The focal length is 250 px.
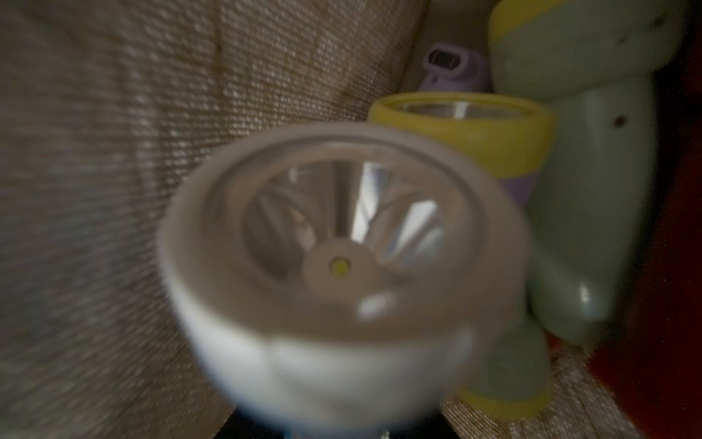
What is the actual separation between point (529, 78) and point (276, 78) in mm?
83

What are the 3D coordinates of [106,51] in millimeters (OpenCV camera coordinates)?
(-40, -26, 42)

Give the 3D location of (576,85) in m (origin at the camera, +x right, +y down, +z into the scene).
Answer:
(0.073, -0.037, 0.075)

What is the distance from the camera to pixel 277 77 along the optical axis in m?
0.07

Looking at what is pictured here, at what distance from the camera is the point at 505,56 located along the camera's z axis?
3.41 inches

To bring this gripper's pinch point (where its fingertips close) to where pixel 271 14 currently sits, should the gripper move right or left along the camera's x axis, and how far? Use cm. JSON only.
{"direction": "left", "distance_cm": 1.9}

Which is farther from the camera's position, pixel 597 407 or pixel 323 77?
pixel 597 407

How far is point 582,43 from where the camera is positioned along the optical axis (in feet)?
0.23

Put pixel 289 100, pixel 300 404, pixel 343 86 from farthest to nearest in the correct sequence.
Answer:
pixel 343 86 → pixel 289 100 → pixel 300 404

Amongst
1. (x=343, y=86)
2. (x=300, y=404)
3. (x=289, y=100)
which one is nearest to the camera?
(x=300, y=404)

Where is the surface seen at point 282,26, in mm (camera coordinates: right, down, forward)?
(-16, -49, 68)

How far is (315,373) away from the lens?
0.198ft

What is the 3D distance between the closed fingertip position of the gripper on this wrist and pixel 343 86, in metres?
0.10

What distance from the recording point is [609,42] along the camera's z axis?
0.07 m

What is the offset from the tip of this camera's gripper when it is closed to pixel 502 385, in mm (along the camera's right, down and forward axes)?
(67, 15, 7)

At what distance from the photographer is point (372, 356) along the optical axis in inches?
2.46

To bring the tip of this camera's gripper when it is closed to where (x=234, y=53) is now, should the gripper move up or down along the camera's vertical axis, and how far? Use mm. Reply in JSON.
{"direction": "up", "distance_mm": 87}

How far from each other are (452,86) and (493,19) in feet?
0.09

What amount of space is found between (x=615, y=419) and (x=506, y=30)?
0.522ft

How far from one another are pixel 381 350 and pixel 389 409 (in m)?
0.01

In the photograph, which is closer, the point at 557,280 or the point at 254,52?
the point at 254,52

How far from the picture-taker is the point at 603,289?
0.08 meters

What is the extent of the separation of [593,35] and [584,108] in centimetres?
1.8

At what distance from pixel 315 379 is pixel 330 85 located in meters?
0.09

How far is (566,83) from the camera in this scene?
7.6cm

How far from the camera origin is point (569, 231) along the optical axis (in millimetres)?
85

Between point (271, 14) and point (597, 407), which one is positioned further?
point (597, 407)
